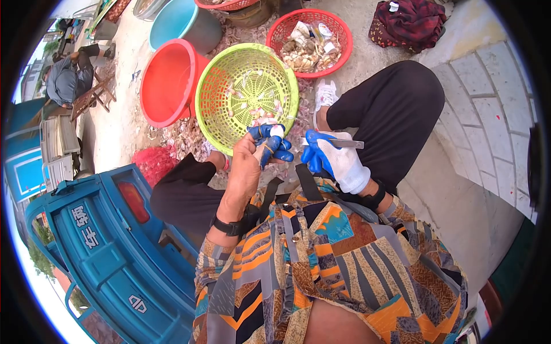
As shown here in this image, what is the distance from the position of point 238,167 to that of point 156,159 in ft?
3.107

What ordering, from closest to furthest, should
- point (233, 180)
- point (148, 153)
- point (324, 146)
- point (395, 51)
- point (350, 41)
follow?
1. point (324, 146)
2. point (233, 180)
3. point (350, 41)
4. point (395, 51)
5. point (148, 153)

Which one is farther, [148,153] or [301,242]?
[148,153]

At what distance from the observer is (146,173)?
93.0 centimetres

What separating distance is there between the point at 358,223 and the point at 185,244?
0.704 m

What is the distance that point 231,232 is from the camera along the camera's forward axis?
13.28 inches

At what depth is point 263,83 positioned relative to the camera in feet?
1.750

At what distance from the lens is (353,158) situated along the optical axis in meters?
0.266

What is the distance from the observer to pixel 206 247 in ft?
1.110

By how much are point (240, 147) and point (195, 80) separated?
404 millimetres

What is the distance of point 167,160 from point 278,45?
934mm

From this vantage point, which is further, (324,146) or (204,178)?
(204,178)

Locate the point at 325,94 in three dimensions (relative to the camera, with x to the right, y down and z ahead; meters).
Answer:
(0.190, -0.275, 0.592)

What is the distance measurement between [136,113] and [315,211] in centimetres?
149.2

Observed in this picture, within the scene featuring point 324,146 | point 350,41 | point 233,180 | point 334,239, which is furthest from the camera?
point 350,41

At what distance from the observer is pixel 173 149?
0.974 meters

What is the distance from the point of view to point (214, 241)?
13.35 inches

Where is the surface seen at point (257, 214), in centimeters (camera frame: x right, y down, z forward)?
(-3.6, 9.8, 37.9)

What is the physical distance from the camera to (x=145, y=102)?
26.50 inches

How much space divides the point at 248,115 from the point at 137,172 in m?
0.581

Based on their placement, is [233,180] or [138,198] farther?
[138,198]

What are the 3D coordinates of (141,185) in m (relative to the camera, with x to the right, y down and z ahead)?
(-0.601, 0.075, 0.637)

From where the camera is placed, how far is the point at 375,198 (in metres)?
0.272
